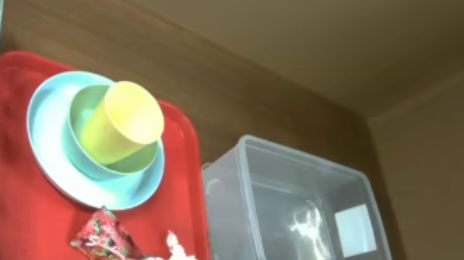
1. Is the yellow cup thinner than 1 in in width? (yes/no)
no
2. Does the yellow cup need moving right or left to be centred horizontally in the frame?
right
